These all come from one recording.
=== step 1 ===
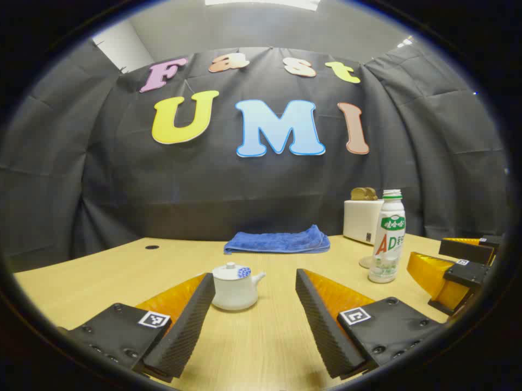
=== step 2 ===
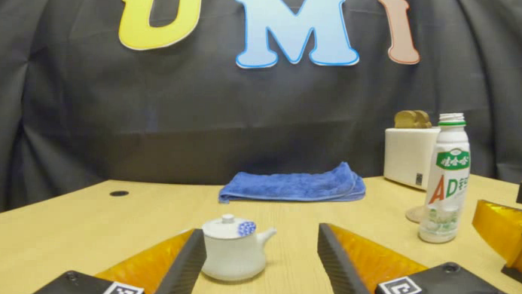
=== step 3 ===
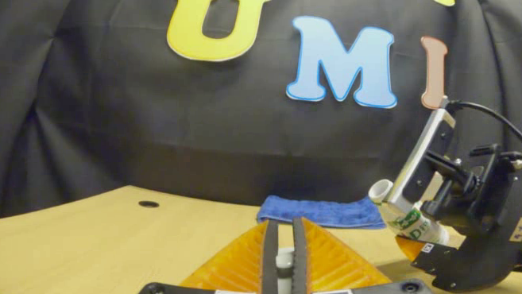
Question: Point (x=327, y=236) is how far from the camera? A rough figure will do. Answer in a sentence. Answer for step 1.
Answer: The depth is 65 cm.

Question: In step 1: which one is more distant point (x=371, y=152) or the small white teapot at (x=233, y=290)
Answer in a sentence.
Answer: The farther one is point (x=371, y=152).

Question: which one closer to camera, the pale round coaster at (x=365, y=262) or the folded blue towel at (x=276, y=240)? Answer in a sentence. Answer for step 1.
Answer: The nearer one is the pale round coaster.

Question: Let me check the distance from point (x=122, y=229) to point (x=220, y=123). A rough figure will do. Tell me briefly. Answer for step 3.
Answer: ~44 cm

